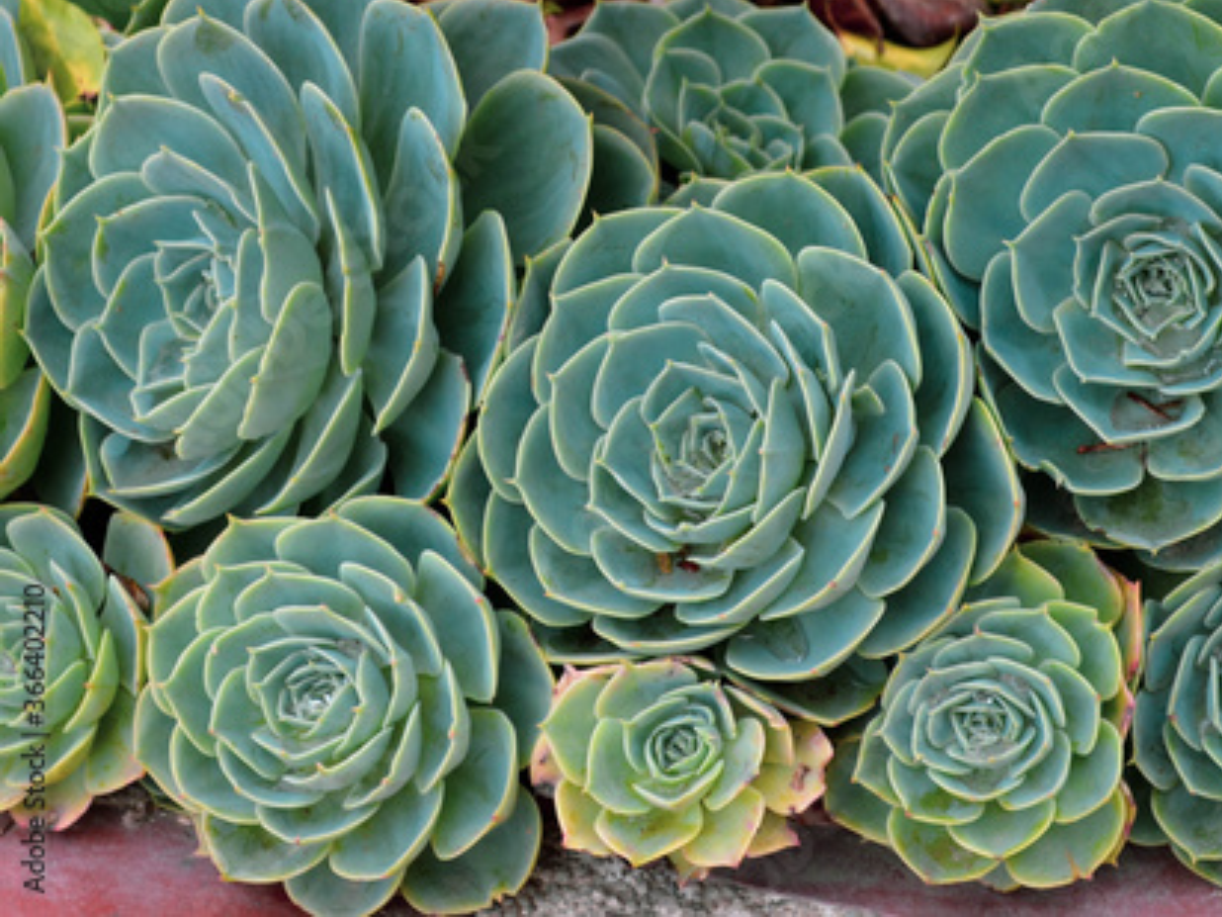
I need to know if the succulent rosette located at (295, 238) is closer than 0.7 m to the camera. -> yes
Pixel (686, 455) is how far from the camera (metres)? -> 0.534
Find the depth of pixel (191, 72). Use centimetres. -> 56.7
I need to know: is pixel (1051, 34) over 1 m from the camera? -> no
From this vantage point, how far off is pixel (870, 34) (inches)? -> 28.0
